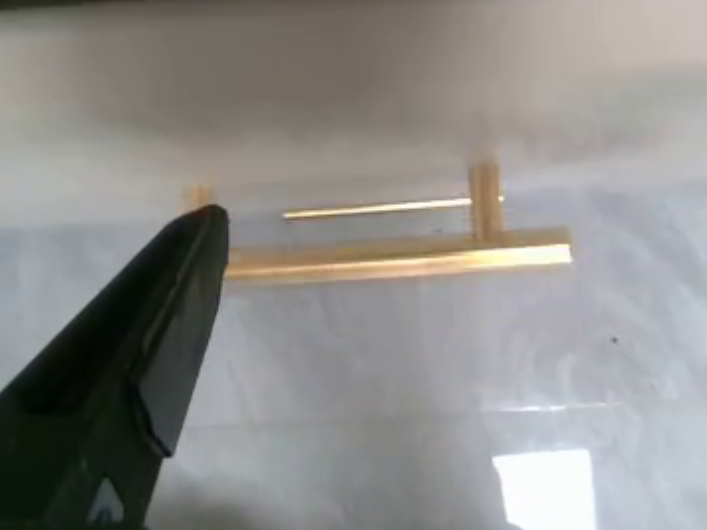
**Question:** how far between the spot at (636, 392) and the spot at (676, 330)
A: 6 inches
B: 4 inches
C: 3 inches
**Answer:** C

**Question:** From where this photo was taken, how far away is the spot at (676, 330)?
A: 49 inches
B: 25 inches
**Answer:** B

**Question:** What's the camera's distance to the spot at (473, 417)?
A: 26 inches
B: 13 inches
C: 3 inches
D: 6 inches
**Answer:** A

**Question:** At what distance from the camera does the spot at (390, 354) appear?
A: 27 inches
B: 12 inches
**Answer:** A

